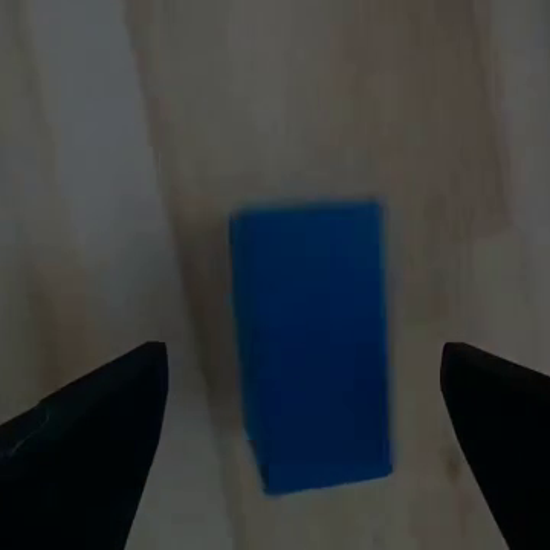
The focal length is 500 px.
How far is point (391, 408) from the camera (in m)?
0.132
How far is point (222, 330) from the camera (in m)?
0.124
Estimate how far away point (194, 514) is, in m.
0.127
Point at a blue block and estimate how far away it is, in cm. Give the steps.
Location: (313, 344)
Edges: (305, 204), (319, 488)
Size in pixels = sqrt((319 - 305)^2 + (488 - 204)^2) = 284 px
Real size: about 5.4 cm
Distance from the camera = focal length * real size / size in pixels = 500 * 5.4 / 284 = 9.5 cm
